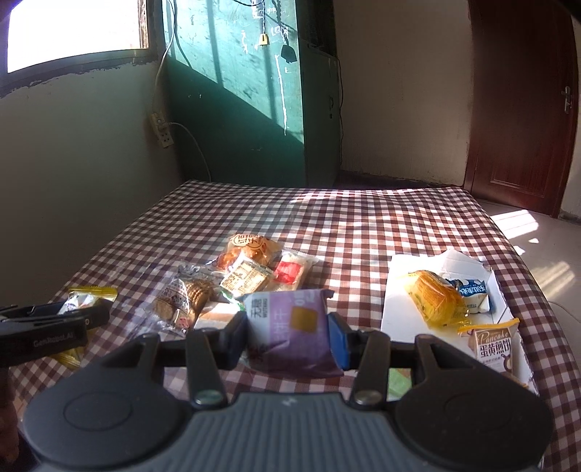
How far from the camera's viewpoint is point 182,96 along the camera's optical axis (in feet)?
2.981

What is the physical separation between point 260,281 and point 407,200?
44.6cm

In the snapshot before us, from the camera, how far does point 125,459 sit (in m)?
0.031

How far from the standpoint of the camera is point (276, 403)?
0.054 meters

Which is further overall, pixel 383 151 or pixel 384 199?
pixel 383 151

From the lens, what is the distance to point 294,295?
0.458 feet

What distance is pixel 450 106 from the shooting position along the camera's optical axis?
1.246 metres

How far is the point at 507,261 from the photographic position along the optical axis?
0.369 metres

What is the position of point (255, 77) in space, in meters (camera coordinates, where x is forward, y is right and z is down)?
(0.797, -0.122, -0.617)

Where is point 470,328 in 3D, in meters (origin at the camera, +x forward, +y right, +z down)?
(0.245, 0.200, 0.082)

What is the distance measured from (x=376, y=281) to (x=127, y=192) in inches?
36.02

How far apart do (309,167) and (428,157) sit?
3.246 ft

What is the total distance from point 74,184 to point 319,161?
0.962 meters

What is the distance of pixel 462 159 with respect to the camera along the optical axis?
1406 mm

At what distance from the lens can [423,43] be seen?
1.059 m

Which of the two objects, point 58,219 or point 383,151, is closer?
point 58,219

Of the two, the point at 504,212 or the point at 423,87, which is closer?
the point at 423,87
